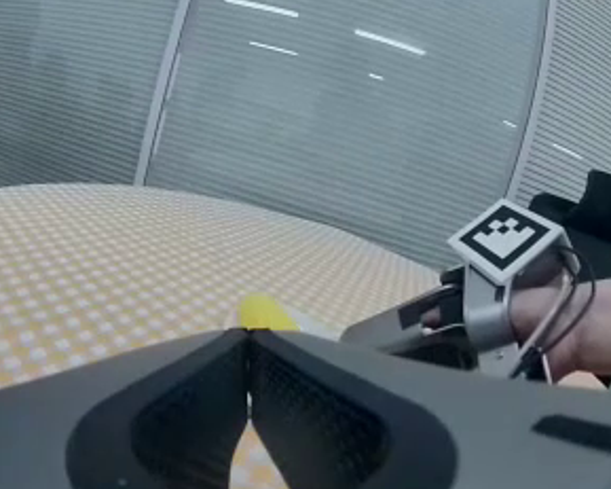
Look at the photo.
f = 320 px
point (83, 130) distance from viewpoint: 30.7 in
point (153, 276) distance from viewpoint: 13.1 in
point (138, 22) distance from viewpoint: 26.9 in
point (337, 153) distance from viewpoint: 33.2 in
